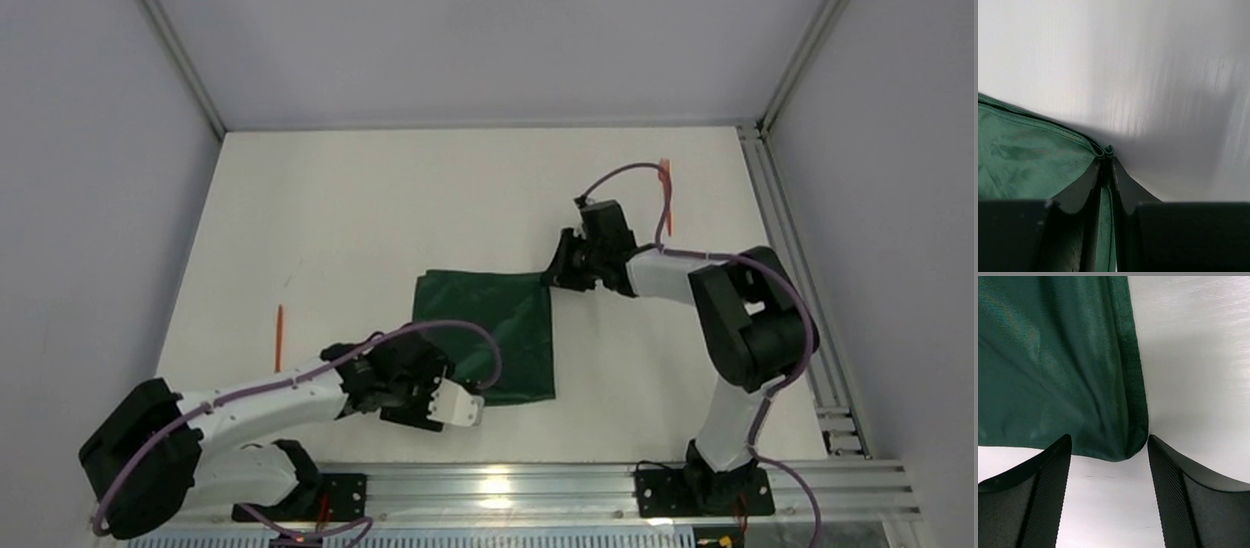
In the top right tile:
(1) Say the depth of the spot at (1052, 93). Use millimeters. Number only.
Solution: 162
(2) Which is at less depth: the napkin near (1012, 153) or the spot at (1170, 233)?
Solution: spot at (1170, 233)
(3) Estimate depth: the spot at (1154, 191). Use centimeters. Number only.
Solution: 14.1
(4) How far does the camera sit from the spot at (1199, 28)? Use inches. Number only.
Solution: 4.1
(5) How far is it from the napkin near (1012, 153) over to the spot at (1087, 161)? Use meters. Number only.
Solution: 0.086
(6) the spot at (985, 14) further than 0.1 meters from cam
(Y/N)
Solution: Y.
